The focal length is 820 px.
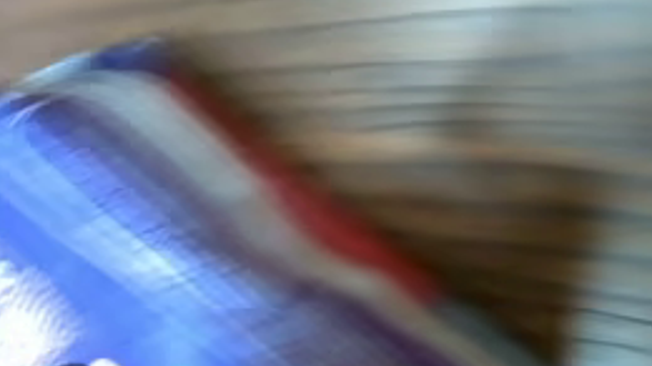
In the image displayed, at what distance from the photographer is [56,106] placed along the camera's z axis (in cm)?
15.7

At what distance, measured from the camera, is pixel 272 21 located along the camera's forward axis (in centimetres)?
18.0

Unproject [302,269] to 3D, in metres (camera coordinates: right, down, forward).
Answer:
(-0.003, 0.015, 0.151)

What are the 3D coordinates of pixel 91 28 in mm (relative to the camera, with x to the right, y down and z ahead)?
(-54, -37, 202)

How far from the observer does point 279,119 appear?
0.19 m

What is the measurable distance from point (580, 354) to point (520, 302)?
1.7cm

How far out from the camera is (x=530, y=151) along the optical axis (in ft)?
0.54

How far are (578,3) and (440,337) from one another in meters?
0.07

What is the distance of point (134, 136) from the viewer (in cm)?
15.7

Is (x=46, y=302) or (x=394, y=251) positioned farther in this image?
(x=394, y=251)

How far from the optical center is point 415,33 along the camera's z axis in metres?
0.17

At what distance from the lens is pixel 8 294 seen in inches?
6.17

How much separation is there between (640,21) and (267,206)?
3.14 inches

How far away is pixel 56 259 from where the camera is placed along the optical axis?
0.492ft

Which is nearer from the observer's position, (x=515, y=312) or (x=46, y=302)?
(x=46, y=302)

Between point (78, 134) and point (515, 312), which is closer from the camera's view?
point (78, 134)

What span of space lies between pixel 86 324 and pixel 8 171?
29mm

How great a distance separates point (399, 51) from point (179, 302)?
0.07 m

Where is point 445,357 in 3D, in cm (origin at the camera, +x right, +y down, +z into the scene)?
(2.3, 3.3, 15.4)

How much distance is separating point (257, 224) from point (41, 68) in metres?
0.09

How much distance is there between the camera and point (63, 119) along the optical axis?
0.15 m
